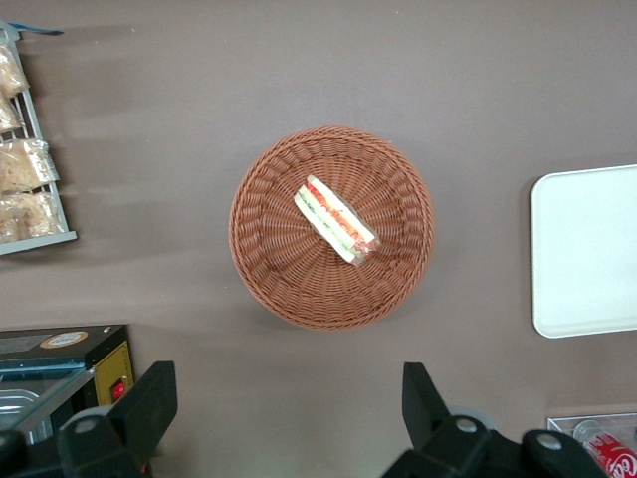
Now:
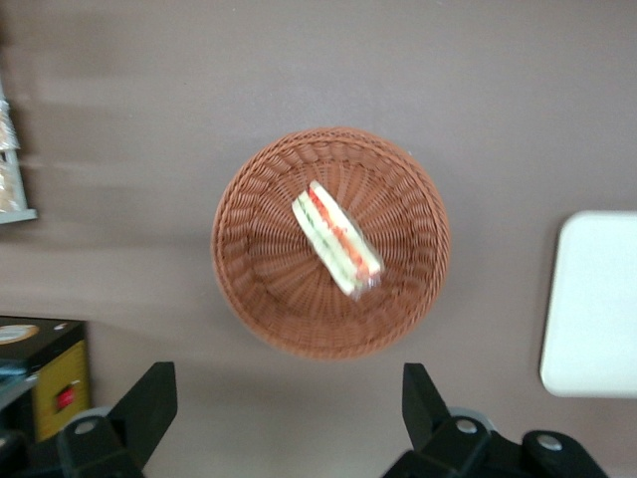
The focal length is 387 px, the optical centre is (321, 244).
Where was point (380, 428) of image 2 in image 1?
[397, 390]
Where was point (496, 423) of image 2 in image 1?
[500, 373]
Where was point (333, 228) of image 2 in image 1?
[331, 211]
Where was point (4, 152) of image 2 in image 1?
[47, 184]
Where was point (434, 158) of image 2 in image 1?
[411, 143]
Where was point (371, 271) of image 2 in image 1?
[367, 241]
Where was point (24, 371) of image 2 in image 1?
[83, 365]
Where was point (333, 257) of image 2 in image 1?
[334, 234]
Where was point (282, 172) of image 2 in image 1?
[282, 172]
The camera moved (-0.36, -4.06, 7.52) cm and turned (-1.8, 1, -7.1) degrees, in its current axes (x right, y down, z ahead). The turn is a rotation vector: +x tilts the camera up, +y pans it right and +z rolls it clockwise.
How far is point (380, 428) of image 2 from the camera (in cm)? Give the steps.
Same point in image 1: (397, 390)
Lens distortion: small
Without the rotation = (397, 390) rotated by (1.8, -1, 7.1) degrees = (372, 384)
Disparity in y = 384 - 428 = -44 px
Pixels from centre = 384 - 244 = 140 px
Depth = (focal length · move down - pixels from centre · move ahead) / disparity = (387 · (-4.06) - 140 · 7.52) / (-44) = (-1571.22 - 1052.8) / (-44) = -2624.02 / (-44) = 59.6 cm
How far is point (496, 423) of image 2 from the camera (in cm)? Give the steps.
Same point in image 1: (500, 373)
Lens distortion: small
Without the rotation = (500, 373) rotated by (1.8, -1, 7.1) degrees = (474, 379)
Disparity in y = 379 - 423 = -44 px
Pixels from centre = 379 - 244 = 135 px
Depth = (focal length · move down - pixels from centre · move ahead) / disparity = (387 · (-4.06) - 135 · 7.52) / (-44) = (-1571.22 - 1015.2) / (-44) = -2586.42 / (-44) = 58.8 cm
